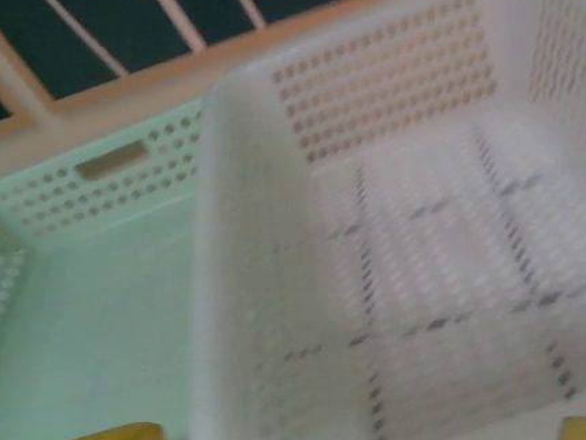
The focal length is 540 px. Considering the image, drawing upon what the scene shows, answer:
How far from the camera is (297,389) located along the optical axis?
0.304 meters

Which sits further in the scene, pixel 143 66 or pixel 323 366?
pixel 143 66

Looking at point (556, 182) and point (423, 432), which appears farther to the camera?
point (556, 182)

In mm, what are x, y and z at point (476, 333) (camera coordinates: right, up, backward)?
(103, -64, -292)

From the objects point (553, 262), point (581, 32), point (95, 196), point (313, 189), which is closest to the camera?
point (553, 262)

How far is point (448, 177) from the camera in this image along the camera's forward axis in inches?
15.56

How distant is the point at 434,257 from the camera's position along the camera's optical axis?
0.345m

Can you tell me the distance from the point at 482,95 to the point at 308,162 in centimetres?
15.2

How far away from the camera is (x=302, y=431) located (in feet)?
0.904

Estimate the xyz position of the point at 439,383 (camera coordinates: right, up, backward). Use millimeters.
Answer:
(78, -87, -278)

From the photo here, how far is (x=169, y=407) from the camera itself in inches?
13.50

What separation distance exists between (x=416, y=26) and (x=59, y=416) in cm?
37.6

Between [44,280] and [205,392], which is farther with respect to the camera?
[44,280]

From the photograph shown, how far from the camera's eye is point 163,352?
14.96 inches

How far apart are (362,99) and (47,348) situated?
31.3 centimetres

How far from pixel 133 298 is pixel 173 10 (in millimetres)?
228

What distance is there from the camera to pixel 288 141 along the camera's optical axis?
440 mm

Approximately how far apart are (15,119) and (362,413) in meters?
0.416

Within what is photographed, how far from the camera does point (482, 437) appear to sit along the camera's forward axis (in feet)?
0.502

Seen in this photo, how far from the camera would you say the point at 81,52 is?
471 mm

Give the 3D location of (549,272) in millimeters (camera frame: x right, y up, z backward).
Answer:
(150, -30, -302)

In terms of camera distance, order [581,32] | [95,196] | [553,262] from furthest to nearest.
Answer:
[95,196] → [581,32] → [553,262]

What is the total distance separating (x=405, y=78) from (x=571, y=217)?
0.564 ft
